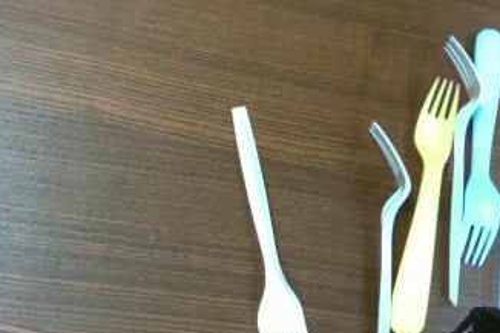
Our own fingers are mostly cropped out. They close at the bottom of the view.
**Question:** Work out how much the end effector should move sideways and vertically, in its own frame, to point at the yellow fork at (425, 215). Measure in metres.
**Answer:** 0.116 metres right and 0.092 metres down

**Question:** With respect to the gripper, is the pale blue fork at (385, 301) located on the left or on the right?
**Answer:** Right

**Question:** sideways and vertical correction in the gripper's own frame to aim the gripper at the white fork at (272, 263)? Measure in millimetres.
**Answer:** 22 millimetres right and 108 millimetres down

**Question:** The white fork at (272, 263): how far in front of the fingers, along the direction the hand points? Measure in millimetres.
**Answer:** 157 millimetres

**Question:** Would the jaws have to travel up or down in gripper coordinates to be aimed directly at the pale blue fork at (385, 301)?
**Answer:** Down

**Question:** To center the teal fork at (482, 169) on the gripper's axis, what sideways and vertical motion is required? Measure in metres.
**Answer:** 0.157 metres right and 0.074 metres down

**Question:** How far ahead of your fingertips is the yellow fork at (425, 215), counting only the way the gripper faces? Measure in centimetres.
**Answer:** 18.2 centimetres

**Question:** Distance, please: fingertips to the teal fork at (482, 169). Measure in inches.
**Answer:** 10.6 inches

